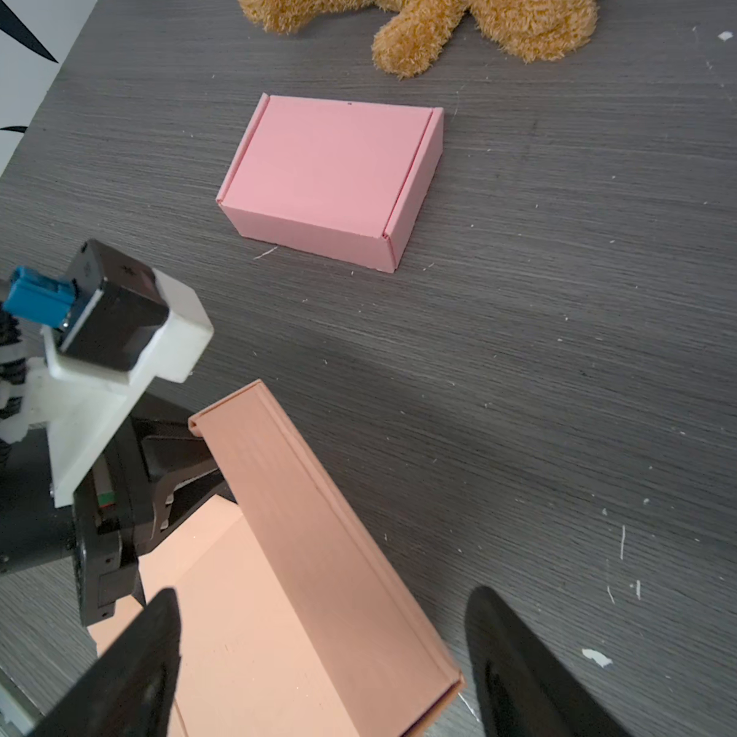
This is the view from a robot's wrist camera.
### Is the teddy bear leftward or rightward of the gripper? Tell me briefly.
It's right for the teddy bear.

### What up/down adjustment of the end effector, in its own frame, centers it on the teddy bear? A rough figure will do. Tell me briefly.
6in up in the tool frame.

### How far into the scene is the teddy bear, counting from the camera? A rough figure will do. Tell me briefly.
Around 12in.

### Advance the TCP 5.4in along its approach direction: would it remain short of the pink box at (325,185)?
yes

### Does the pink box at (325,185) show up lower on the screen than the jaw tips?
No.

